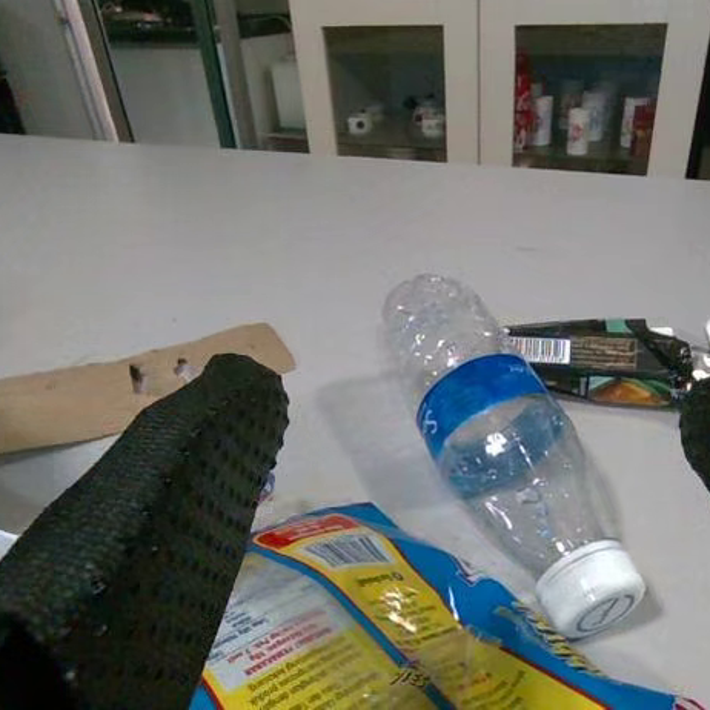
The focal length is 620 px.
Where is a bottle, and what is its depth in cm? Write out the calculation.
Pixel: (503, 444)
Endpoints: (454, 492), (563, 412)
Span in pixels = sqrt((563 - 454)^2 + (492 - 412)^2) = 135 px
True span ≈ 4.6 cm
Distance = focal length * true span / span in pixels = 620 * 4.6 / 135 = 21.1 cm
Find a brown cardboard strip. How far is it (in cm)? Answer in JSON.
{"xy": [89, 401], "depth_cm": 28.2}
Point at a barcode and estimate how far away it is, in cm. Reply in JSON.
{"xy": [343, 549], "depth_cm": 17.2}
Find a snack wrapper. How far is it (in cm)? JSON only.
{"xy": [349, 613], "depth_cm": 14.7}
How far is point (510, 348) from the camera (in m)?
0.239
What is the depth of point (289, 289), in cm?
37.9
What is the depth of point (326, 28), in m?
1.054
